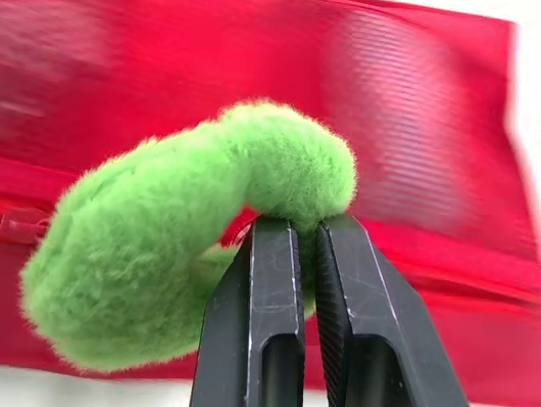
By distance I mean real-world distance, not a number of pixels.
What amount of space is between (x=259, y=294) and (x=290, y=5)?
0.587 feet

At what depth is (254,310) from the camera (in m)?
0.060

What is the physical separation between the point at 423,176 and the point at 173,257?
136 millimetres

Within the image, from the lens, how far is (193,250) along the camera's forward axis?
0.239 feet

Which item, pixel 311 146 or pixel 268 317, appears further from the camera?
pixel 311 146

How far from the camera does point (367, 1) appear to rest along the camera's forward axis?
0.220 meters

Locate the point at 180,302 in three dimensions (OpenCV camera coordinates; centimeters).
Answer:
(-1.7, 1.8, 7.4)

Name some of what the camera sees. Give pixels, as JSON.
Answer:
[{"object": "fuzzy green ring", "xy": [151, 279]}]

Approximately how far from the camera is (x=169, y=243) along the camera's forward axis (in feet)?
0.224

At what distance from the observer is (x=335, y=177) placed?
8.3 cm

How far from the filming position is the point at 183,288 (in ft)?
0.242

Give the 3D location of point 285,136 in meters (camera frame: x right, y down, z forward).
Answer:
(0.003, -0.014, 0.080)

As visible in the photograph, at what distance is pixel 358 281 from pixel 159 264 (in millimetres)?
34

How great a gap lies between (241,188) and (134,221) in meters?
0.022

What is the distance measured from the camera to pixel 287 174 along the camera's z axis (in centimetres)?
7.8

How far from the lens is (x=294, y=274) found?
0.067m
